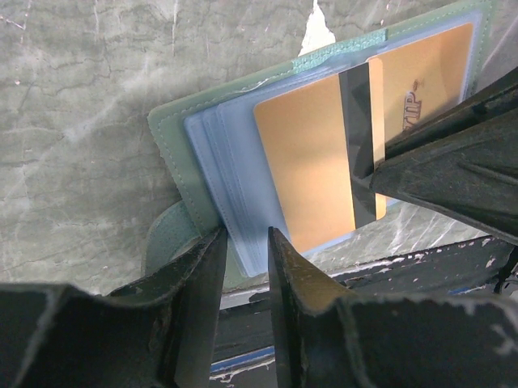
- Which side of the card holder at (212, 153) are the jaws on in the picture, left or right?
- right
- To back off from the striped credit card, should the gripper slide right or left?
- left
